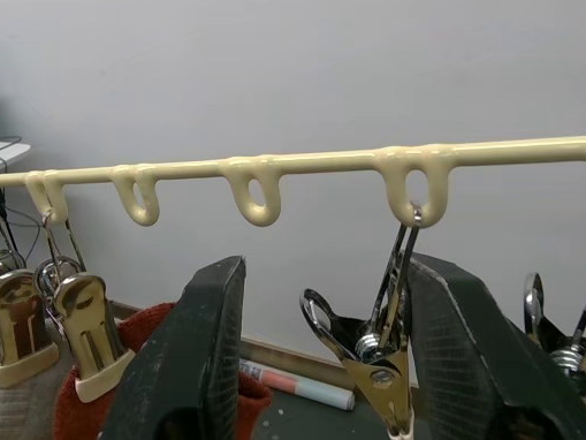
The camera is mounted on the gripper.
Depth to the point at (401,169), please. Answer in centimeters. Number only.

11.4

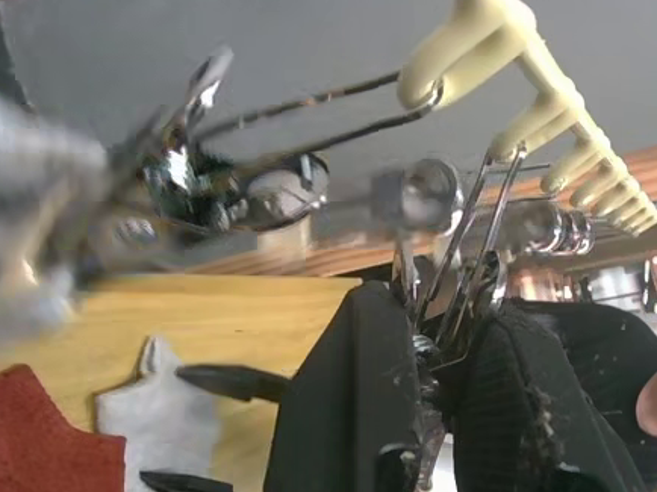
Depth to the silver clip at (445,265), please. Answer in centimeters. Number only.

9.4

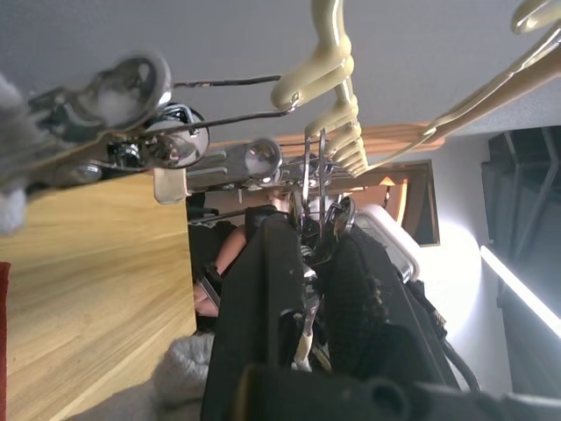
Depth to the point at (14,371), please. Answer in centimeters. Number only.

27.7

